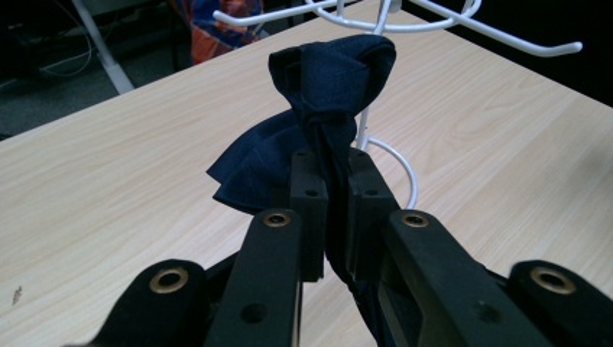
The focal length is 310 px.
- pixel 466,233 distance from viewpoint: 315 millimeters
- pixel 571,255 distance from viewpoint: 303 millimeters
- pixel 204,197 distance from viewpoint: 335 millimeters
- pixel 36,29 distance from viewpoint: 1425 millimeters
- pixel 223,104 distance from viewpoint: 427 millimeters
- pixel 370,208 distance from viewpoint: 82 millimeters
